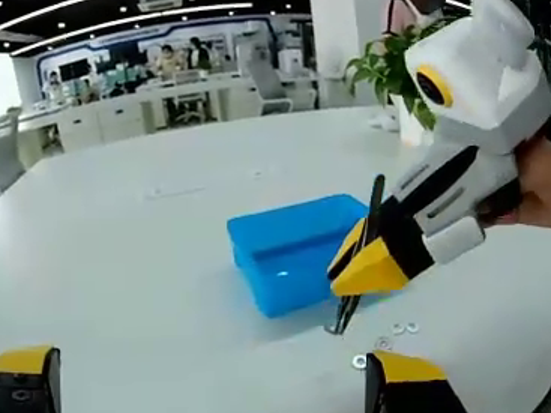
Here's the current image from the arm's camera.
How far into the scene is the point at <0, 198>, counting from the camera, in m? Around 0.607 m.
How far into the scene is the point at <484, 167>, counting from the camera, in m? Around 0.142 m.
How far into the scene is the point at <143, 65>, counting from the camera, in m? Around 4.430 m.
How far into the scene is the point at <350, 125>, counting from the camera, in m? Around 0.973 m.
How far into the scene is the point at <204, 45>, counting from the camera, in m? Around 4.639 m.
How far into the scene is the point at <134, 296>, counting from the camera, in m? Around 0.323 m.
